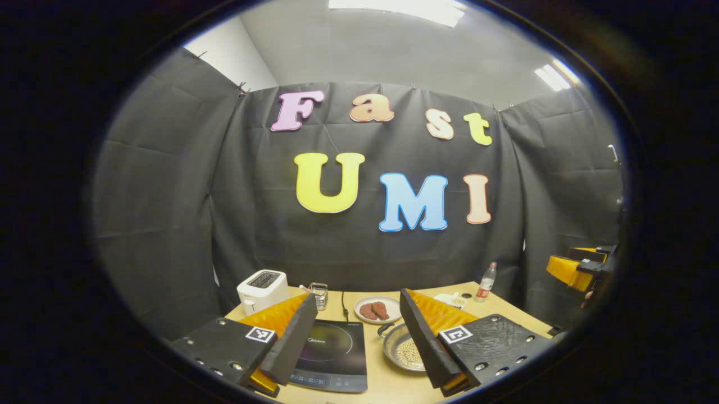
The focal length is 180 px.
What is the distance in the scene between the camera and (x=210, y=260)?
2.371 feet

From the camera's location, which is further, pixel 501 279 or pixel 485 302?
pixel 501 279

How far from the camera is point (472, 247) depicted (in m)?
0.924

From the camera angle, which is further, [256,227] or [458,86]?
[458,86]

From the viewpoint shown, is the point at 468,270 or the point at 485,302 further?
the point at 468,270

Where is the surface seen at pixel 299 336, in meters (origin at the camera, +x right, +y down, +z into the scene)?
(-0.041, 0.101, 0.085)

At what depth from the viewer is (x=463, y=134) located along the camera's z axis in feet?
3.047

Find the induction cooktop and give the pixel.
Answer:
(332, 354)

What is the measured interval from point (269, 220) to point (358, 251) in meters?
0.503

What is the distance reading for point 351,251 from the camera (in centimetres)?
89.1

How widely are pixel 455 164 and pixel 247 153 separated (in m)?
1.220

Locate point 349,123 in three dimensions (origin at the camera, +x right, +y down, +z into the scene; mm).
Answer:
(-52, -511, 890)

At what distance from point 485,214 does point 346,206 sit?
86.8 centimetres

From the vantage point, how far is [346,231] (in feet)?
2.911

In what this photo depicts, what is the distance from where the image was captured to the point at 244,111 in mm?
842

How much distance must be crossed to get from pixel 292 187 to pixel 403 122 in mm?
733

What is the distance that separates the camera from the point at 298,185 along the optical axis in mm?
866

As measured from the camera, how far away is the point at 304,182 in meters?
0.868
